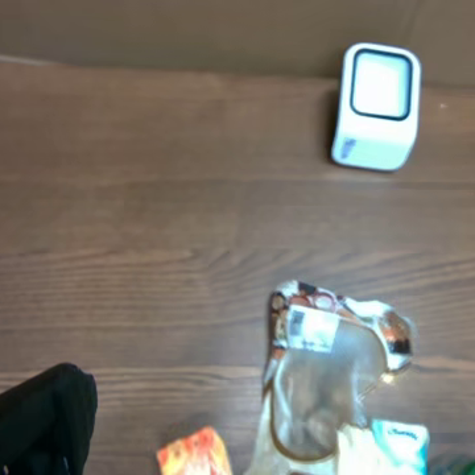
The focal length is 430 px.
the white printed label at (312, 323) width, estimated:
5 centimetres
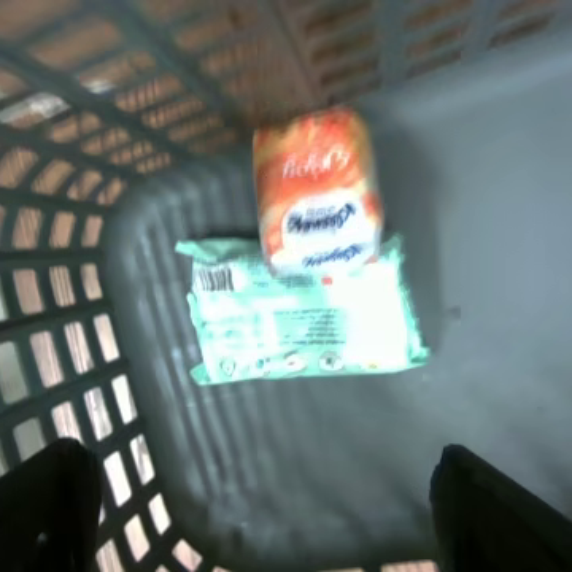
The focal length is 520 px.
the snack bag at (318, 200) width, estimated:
5 centimetres
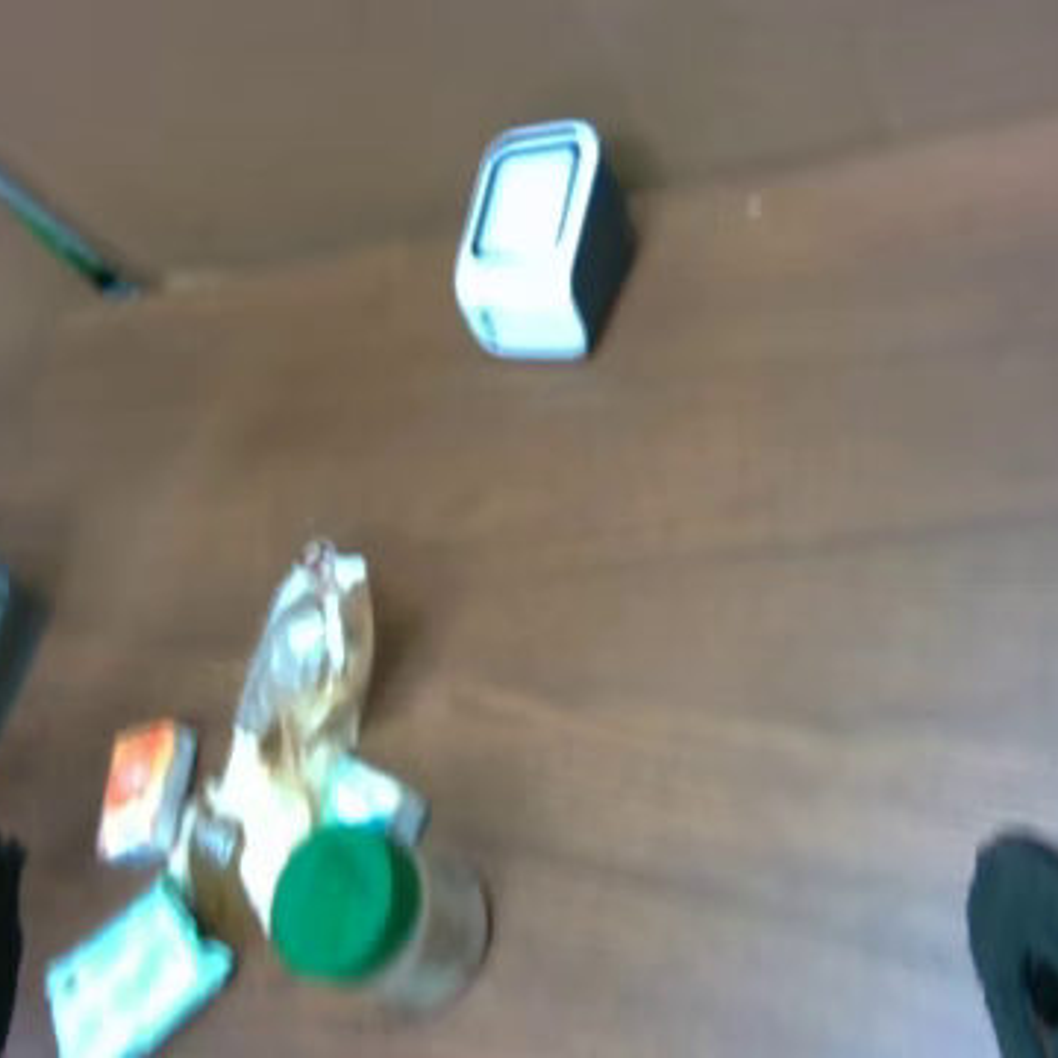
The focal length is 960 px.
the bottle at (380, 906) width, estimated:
6 centimetres
